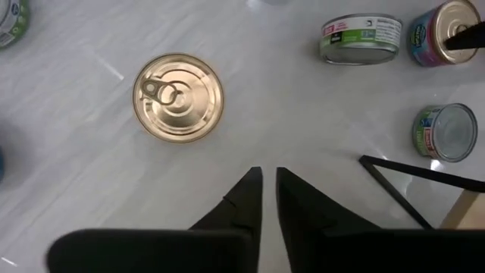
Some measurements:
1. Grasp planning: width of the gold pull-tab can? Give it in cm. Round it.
8
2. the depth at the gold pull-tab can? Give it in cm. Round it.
23
